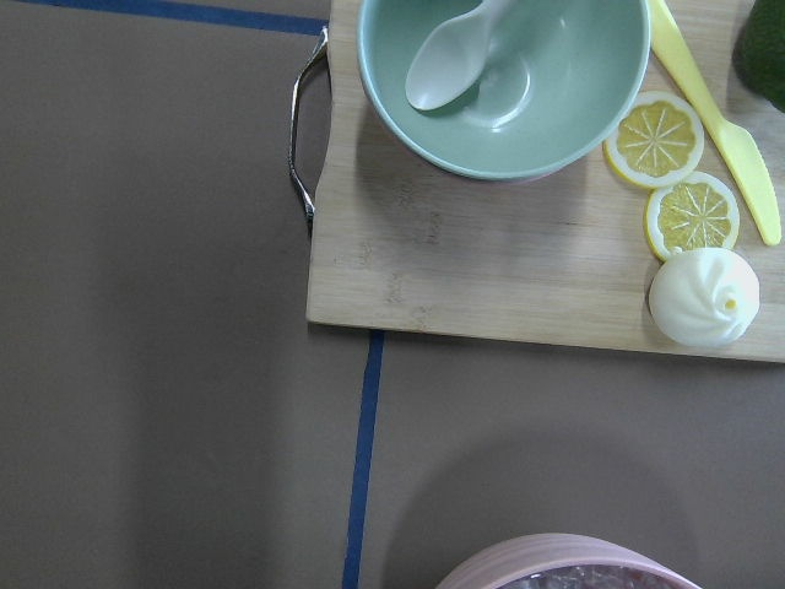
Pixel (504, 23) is 5.4 centimetres above the table.
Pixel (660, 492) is 0.0 centimetres above the table.
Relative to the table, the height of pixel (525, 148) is 5.4 centimetres.
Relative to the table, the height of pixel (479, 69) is 4.5 centimetres.
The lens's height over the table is 34.6 centimetres.
